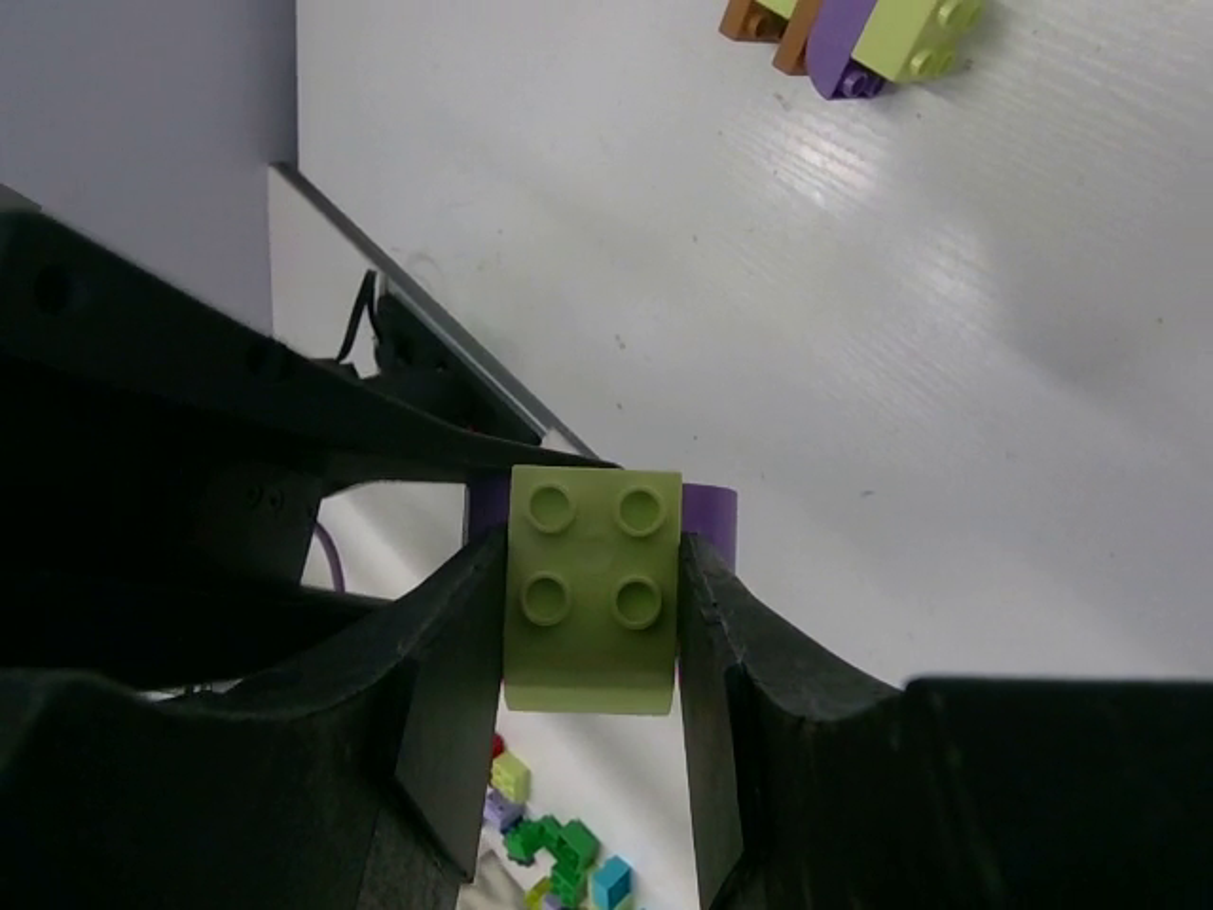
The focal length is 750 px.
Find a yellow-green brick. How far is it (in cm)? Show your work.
Position in the image: (592, 577)
Opposite edges: (587, 711), (596, 468)
Span in the image = sqrt((596 - 587)**2 + (711 - 468)**2) = 243 px
Actual span ~ 4.3 cm
Distance from the camera = focal length * actual span / span in the image = 750 * 4.3 / 243 = 13.3 cm
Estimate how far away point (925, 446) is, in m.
0.316
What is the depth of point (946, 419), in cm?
30.5
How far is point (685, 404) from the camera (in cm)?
41.1
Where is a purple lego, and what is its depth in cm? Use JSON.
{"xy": [836, 74], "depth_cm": 25.6}
